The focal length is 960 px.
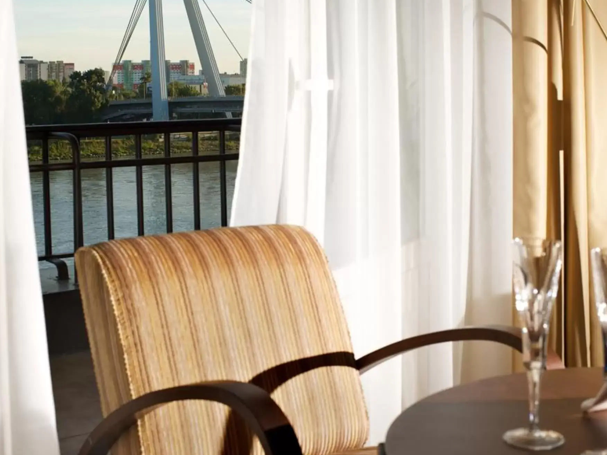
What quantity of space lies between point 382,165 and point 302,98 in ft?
1.03

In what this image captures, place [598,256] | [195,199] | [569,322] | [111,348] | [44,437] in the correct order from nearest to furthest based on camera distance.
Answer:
[598,256] → [111,348] → [44,437] → [569,322] → [195,199]

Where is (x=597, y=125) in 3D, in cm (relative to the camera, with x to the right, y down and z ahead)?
(94, -33, 305)

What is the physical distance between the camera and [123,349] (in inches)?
64.1

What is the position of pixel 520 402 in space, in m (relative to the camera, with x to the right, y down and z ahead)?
(0.33, 0.27, 1.49)

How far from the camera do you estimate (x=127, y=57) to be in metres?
7.94

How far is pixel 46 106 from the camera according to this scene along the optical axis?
8.44 meters

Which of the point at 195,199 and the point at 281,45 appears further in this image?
the point at 195,199

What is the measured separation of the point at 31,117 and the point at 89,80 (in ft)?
2.94

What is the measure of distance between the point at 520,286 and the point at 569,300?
1903 mm

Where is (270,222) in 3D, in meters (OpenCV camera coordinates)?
(-0.09, -0.01, 2.52)

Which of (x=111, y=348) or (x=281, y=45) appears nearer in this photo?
(x=111, y=348)

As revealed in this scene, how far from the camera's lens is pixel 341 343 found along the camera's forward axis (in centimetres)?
193

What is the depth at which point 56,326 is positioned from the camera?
4255 mm

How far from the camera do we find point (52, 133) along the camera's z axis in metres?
4.10

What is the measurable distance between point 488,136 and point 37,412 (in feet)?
5.06

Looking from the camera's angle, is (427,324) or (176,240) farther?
(427,324)

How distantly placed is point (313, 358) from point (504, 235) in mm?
1248

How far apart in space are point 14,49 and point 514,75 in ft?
5.07

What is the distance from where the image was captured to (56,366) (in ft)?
13.7

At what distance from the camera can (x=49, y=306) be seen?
419 centimetres

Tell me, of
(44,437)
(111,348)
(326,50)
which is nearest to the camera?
(111,348)

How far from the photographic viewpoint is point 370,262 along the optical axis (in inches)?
106
